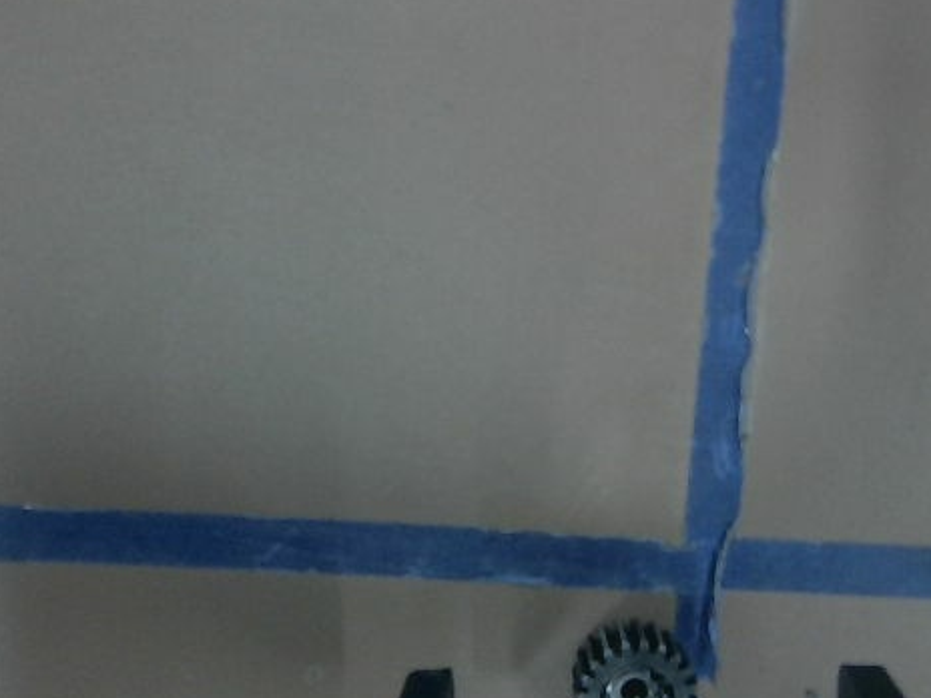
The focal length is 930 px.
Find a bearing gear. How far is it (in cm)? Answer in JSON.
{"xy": [635, 674], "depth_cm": 16.7}
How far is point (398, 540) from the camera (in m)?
0.167
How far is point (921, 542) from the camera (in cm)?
17.2
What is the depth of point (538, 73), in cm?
15.8
